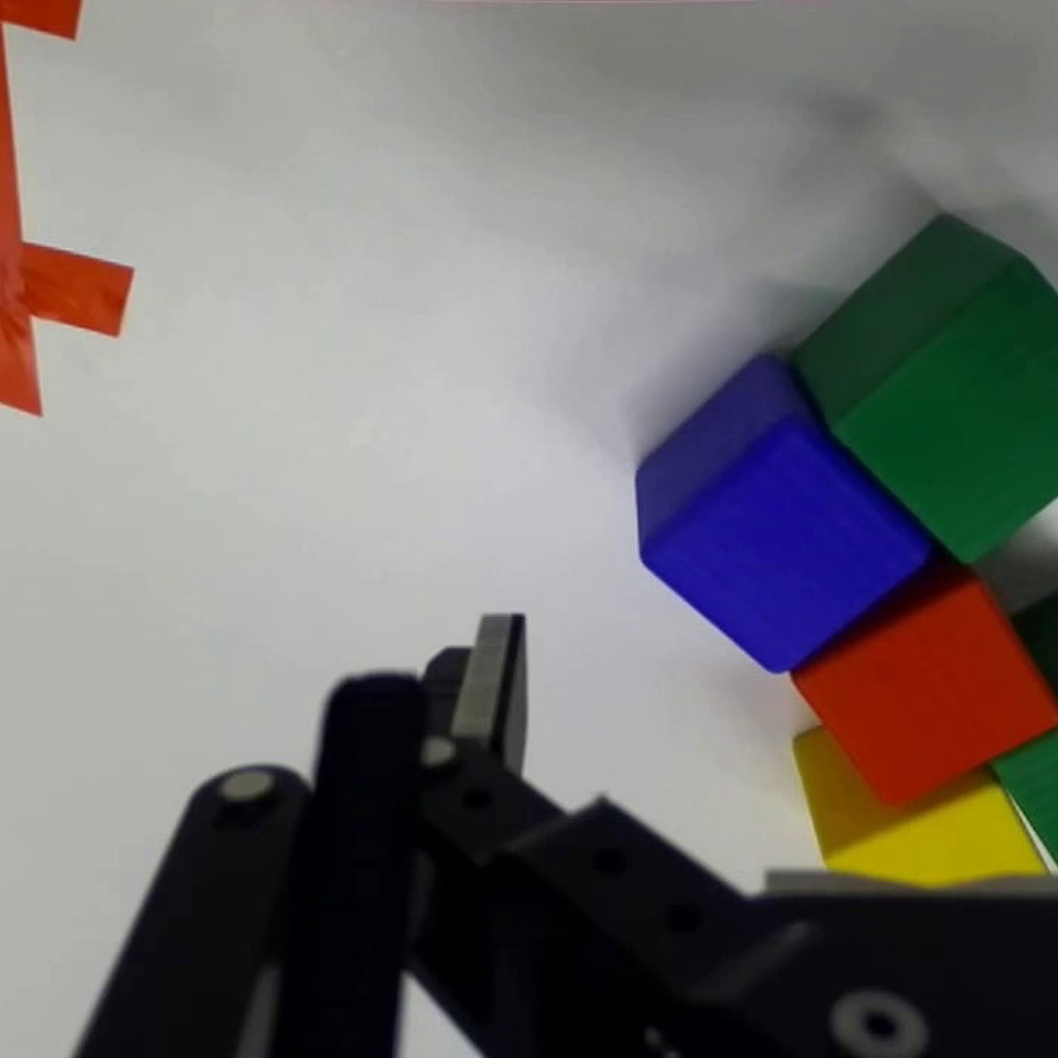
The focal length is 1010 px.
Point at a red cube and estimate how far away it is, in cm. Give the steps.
Location: (930, 682)
Edge pixels: (838, 746), (1015, 634)
Size in the image = sqrt((1015 - 838)^2 + (746 - 634)^2) = 209 px
Actual size: about 5.0 cm
Distance = focal length * actual size / size in the image = 1010 * 5.0 / 209 = 24.2 cm
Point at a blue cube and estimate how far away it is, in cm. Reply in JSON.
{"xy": [789, 538], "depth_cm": 22.4}
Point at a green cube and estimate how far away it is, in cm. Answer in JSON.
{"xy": [989, 404], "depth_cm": 20.9}
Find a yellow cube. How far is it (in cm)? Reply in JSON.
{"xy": [938, 838], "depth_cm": 26.2}
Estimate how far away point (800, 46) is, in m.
0.22
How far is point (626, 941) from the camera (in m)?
0.08
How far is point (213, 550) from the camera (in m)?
0.28
